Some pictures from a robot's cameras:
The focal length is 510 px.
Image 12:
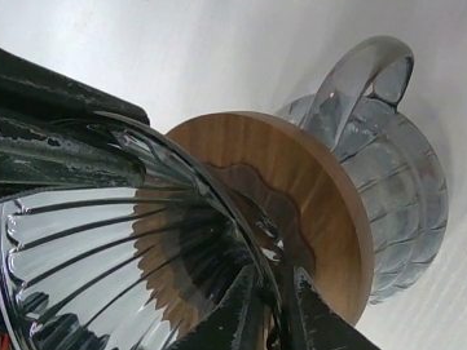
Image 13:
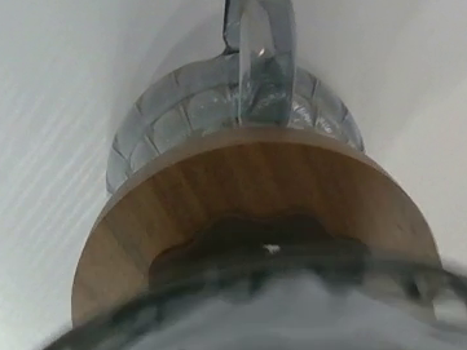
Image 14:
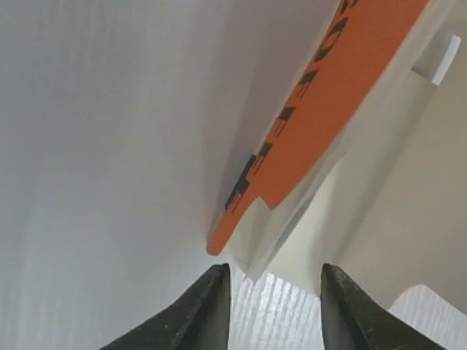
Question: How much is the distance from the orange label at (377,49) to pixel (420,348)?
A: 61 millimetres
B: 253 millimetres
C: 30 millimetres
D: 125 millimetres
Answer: A

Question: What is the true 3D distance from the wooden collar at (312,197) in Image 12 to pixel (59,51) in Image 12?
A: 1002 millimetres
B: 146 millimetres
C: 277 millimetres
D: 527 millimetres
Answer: C

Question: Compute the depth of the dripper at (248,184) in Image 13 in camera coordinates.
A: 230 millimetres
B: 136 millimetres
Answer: B

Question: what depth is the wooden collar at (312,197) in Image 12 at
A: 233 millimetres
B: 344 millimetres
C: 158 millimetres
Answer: C

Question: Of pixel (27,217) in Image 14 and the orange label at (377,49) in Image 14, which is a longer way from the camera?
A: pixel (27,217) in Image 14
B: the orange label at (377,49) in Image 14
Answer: A

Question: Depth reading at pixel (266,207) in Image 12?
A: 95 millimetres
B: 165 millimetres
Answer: B

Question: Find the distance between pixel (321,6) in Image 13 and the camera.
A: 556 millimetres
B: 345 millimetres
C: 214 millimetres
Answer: C

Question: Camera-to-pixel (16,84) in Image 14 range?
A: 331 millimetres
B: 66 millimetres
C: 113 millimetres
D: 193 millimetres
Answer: D

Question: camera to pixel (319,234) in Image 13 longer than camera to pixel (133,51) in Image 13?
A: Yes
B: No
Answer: B

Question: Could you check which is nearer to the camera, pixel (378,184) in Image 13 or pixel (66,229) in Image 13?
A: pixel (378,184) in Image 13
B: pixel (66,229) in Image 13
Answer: A

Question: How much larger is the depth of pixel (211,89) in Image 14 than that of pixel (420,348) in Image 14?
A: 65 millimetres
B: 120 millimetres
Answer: B

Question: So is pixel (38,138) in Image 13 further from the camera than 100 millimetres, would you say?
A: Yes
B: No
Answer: A

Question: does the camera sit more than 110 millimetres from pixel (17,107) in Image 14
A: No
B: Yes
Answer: B

